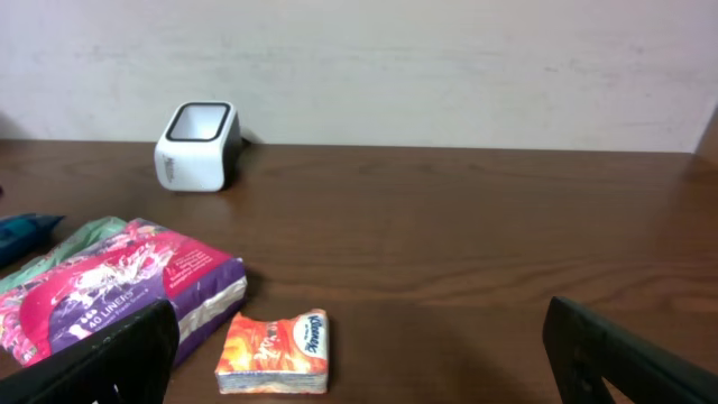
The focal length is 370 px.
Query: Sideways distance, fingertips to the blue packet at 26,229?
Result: left 32.5 centimeters
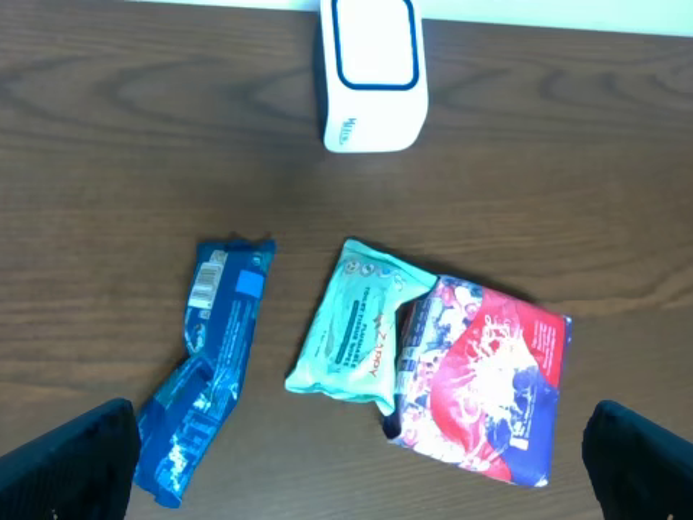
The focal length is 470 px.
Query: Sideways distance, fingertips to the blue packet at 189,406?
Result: left 11.1 centimeters
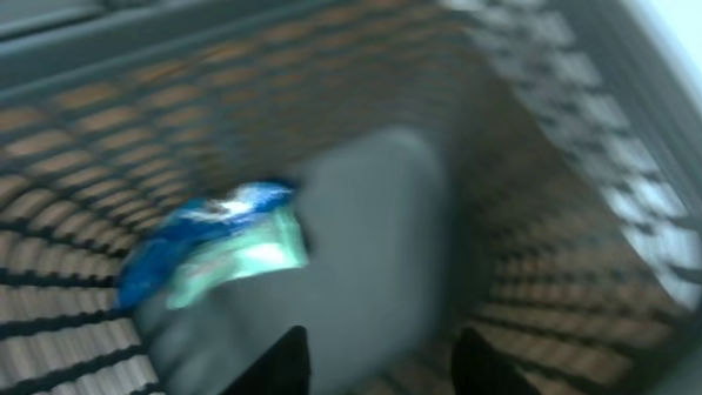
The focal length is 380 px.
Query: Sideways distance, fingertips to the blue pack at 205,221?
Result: left 15.5 centimeters
